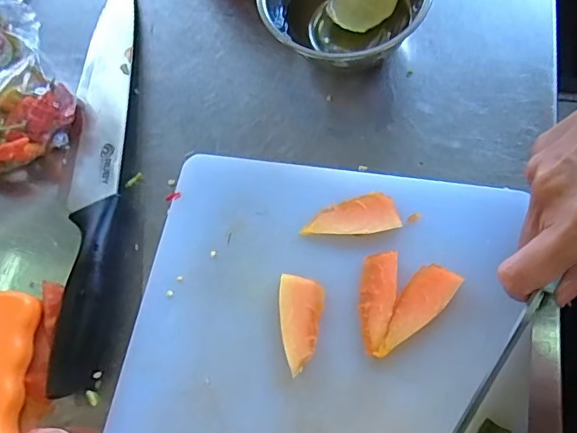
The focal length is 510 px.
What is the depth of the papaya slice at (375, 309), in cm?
29.1
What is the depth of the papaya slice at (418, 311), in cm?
28.7
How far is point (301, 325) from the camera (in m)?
0.287
